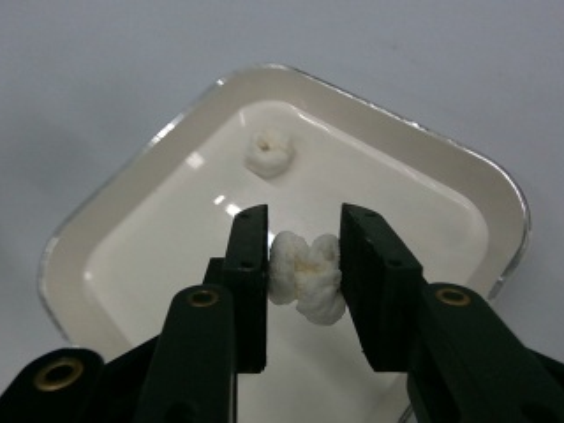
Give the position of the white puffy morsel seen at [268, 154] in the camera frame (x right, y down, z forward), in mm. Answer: (-2, -25, 167)
